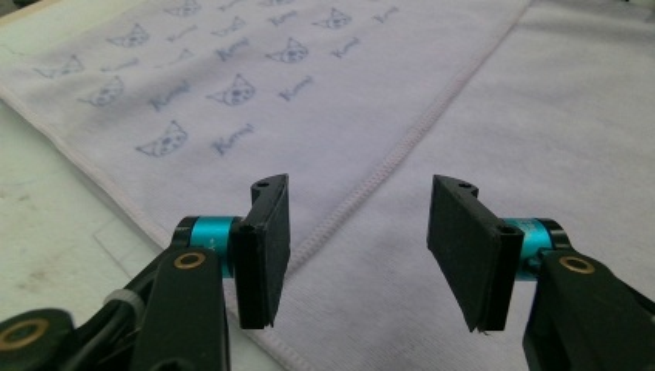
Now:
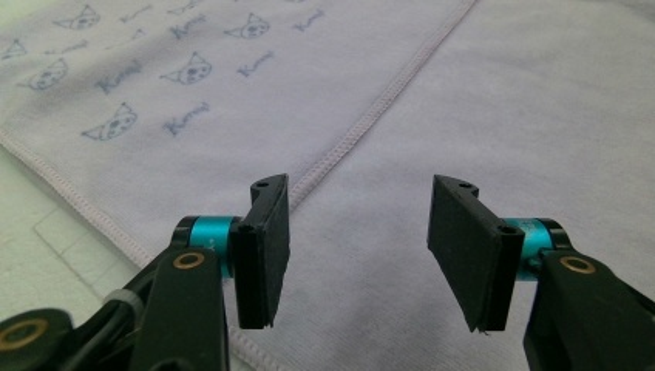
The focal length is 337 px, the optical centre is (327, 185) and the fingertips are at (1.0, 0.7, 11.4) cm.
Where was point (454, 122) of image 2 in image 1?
[484, 155]
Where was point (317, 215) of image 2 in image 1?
[356, 238]
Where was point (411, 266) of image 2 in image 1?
[442, 290]
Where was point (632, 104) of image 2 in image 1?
out of view
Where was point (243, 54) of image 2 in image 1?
[284, 78]
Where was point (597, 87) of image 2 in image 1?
[622, 126]
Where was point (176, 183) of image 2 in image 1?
[225, 200]
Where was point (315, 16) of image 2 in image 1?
[352, 43]
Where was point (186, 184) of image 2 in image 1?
[233, 202]
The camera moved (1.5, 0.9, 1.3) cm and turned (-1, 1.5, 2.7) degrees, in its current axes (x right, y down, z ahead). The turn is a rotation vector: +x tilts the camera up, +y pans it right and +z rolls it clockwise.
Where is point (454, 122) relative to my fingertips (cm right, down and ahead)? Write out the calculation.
Same point in image 1: (484, 155)
Lens distortion: small
Corrected for the turn = (484, 155) rotated by (1, -1.5, -2.7) degrees = (472, 142)
Parallax in y = 142 - 122 = 20 px
Pixels from centre = 142 - 185 = -43 px
Depth = (focal length * move down - pixels from centre * move ahead) / parallax = (337 * 0.9 - (-43) * 1.3) / 20 = (303.3 - (-55.9)) / 20 = 359.2 / 20 = 18.0 cm
Right of the camera = (x - centre x) * depth / focal length = (454 - 327) * 18.0 / 337 = 6.8 cm
Down from the camera = (y - centre y) * depth / focal length = (122 - 185) * 18.0 / 337 = -3.4 cm
Offset = (right, down, depth) - fingertips = (6.8, -3.4, 18.0) - (1.0, 0.7, 11.4) = (5.8, -4.1, 6.6) cm
Between the fingers? no
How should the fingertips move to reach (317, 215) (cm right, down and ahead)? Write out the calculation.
Same point in image 1: (356, 238)
Lens distortion: small
Corrected for the turn = (356, 238) rotated by (1, -1.5, -2.7) degrees = (349, 231)
Parallax in x = 349 - 317 = 32 px
Pixels from centre = 349 - 327 = 22 px
Depth = (focal length * move right - pixels from centre * move ahead) / parallax = (337 * 1.5 - 22 * 1.3) / 32 = (505.5 - 28.6) / 32 = 476.9 / 32 = 14.9 cm
Right of the camera = (x - centre x) * depth / focal length = (317 - 327) * 14.9 / 337 = -0.4 cm
Down from the camera = (y - centre y) * depth / focal length = (215 - 185) * 14.9 / 337 = 1.3 cm
Offset = (right, down, depth) - fingertips = (-0.4, 1.3, 14.9) - (1.0, 0.7, 11.4) = (-1.4, 0.6, 3.5) cm
Between the fingers? no
